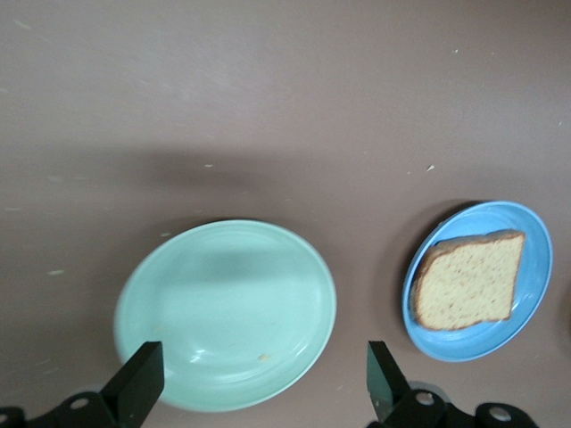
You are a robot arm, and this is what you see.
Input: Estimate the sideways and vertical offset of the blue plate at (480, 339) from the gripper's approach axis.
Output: right: 0.250 m and down: 0.113 m
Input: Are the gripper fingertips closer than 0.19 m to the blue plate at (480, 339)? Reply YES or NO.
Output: NO
